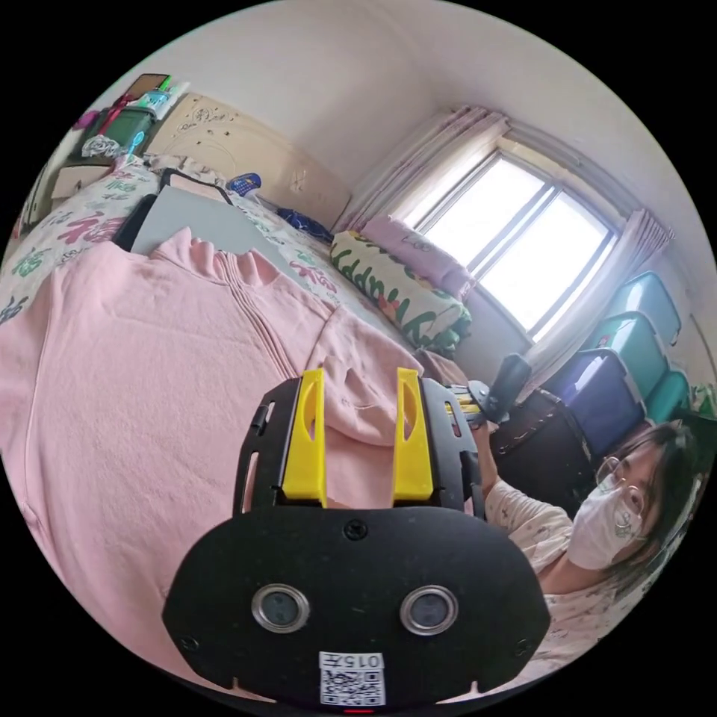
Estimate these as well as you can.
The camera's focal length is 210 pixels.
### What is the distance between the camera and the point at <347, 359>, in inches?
The depth is 14.3 inches.

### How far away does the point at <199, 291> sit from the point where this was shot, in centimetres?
About 22.2 centimetres.

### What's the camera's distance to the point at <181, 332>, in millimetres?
It's roughly 170 millimetres from the lens.

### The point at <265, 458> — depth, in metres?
That's 0.069 metres.

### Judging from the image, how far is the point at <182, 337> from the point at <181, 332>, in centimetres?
It comes to 0.8 centimetres.

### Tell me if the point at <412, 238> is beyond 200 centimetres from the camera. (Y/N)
N.

